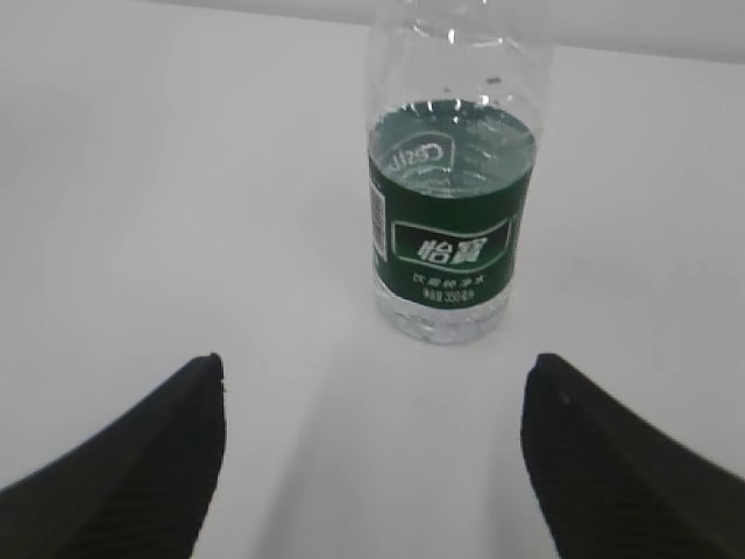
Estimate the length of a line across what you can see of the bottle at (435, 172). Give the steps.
True size ≈ 5.2 cm
Opposite edges: (370, 172), (530, 172)
Size in the image = 530 - 370 = 160 px
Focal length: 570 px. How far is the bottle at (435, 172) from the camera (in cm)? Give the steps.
Distance from the camera = focal length × true size / size in the image = 570 × 5.2 / 160 = 18.5 cm
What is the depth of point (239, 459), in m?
0.200
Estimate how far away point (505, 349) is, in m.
0.235
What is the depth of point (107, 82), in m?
0.400
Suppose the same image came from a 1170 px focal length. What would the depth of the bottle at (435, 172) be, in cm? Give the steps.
Distance from the camera = focal length × true size / size in the image = 1170 × 5.2 / 160 = 38.0 cm
